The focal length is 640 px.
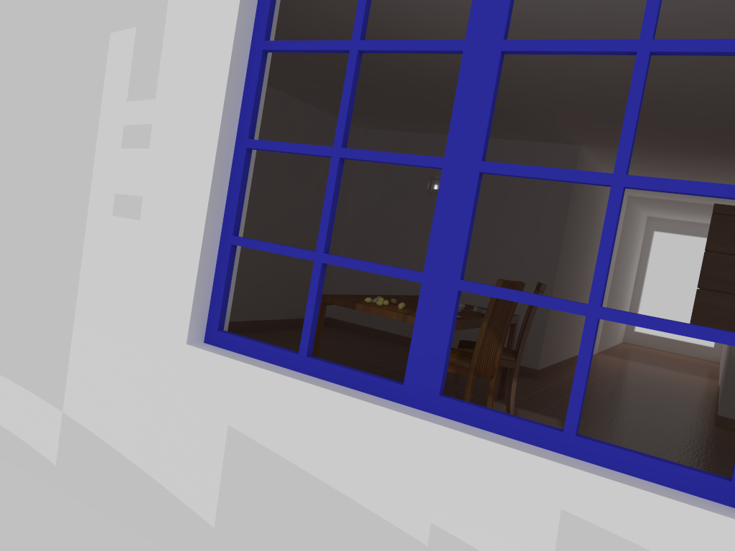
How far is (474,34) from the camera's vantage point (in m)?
1.80

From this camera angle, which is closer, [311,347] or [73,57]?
[311,347]

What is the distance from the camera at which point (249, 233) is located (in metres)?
6.47

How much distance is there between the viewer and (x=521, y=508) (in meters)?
1.61

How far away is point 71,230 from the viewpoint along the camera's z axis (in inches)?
98.7

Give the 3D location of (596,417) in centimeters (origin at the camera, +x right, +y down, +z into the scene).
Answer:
(195, 121, 542)

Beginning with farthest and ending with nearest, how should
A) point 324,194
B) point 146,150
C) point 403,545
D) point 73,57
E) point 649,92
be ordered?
1. point 324,194
2. point 649,92
3. point 73,57
4. point 146,150
5. point 403,545

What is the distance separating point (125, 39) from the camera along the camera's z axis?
239 cm

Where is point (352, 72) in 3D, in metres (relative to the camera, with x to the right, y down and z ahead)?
(-0.05, -0.63, 1.99)

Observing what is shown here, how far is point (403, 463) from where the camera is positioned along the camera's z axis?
5.81 feet

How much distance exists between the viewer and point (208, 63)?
7.14ft

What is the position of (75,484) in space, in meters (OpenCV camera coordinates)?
(-1.12, 0.80, 2.45)

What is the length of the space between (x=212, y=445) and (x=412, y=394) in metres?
0.73

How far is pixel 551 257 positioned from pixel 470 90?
5.21m

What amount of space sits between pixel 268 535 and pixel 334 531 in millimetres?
254

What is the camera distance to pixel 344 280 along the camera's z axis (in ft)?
26.2

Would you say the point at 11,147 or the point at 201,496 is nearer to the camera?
the point at 201,496

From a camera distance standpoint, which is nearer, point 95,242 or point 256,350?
point 256,350

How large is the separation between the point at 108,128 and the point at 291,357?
116 centimetres

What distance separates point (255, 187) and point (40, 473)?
4.22m

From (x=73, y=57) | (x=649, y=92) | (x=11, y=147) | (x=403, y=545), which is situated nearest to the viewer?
(x=403, y=545)

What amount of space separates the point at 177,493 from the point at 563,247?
5418 millimetres

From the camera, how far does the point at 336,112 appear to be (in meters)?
7.12
